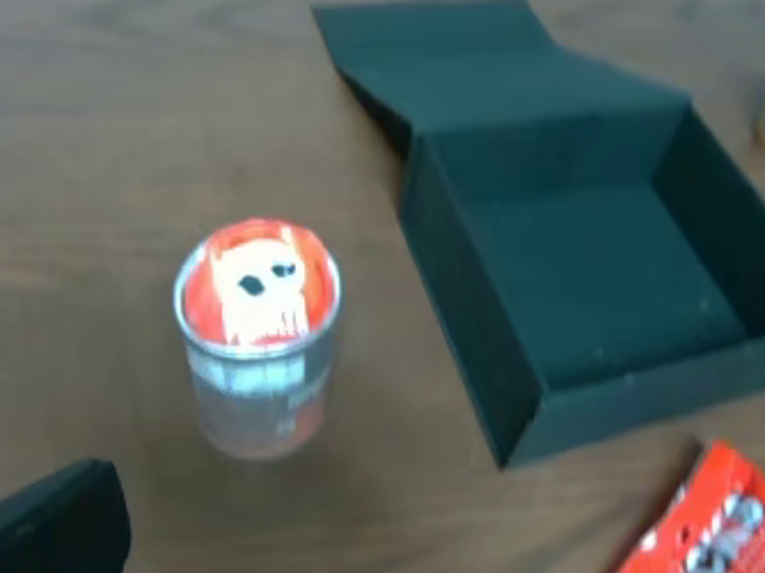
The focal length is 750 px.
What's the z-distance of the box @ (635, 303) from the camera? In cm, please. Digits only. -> 47.9
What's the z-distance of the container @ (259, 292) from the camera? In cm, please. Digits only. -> 32.2
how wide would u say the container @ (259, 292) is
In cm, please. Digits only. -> 6.0
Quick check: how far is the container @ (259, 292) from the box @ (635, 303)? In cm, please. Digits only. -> 25.4
